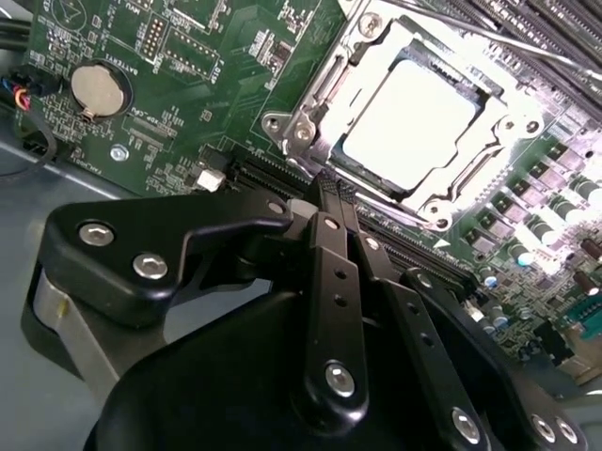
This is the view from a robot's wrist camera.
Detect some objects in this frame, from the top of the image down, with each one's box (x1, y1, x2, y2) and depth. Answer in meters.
1. silver screw: [358, 12, 383, 39], 0.133 m
2. silver screw: [110, 144, 129, 162], 0.164 m
3. cylindrical capacitor: [574, 180, 602, 207], 0.164 m
4. cylindrical capacitor: [553, 200, 583, 225], 0.168 m
5. silver screw: [268, 202, 285, 214], 0.114 m
6. cylindrical capacitor: [531, 222, 560, 246], 0.175 m
7. silver screw: [79, 223, 115, 247], 0.072 m
8. cylindrical capacitor: [580, 239, 602, 263], 0.181 m
9. cylindrical capacitor: [509, 244, 534, 267], 0.181 m
10. silver screw: [133, 254, 167, 280], 0.071 m
11. cylindrical capacitor: [480, 267, 498, 288], 0.190 m
12. cylindrical capacitor: [573, 271, 599, 296], 0.192 m
13. cylindrical capacitor: [489, 305, 509, 329], 0.204 m
14. silver screw: [325, 364, 355, 397], 0.063 m
15. silver screw: [452, 408, 481, 444], 0.064 m
16. silver screw: [531, 414, 556, 443], 0.077 m
17. silver screw: [556, 417, 578, 444], 0.080 m

